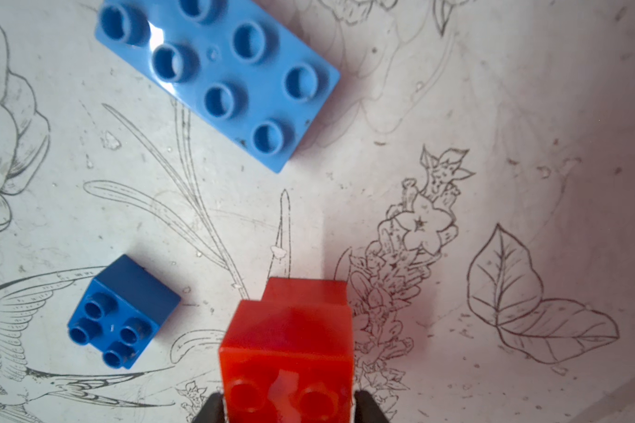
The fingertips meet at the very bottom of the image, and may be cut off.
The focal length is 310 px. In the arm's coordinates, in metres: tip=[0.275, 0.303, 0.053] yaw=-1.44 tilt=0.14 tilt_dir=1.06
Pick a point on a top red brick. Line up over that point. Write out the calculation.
Top red brick: pixel (287, 394)
Where the gripper would land: (290, 412)
Gap right in the picture ≈ 0.001 m
Gap up in the picture ≈ 0.020 m
Picture right, in the arm's axes = (cos(yaw), sin(yaw)) = (cos(-1.44), sin(-1.44)) = (0.130, -0.991)
Picture up, in the arm's axes = (-sin(yaw), cos(yaw)) = (0.991, 0.130)
Move = gap right · picture right + gap up · picture up = 0.001 · (0.130, -0.991) + 0.020 · (0.991, 0.130) = (0.020, 0.002) m
Target = tip + move = (0.275, 0.303) + (0.020, 0.002) = (0.295, 0.305) m
Distance to move = √(0.020² + 0.002²) = 0.02010 m
Lined up before the move (within 0.02 m)? 0.02010 ≥ 0.02, so no
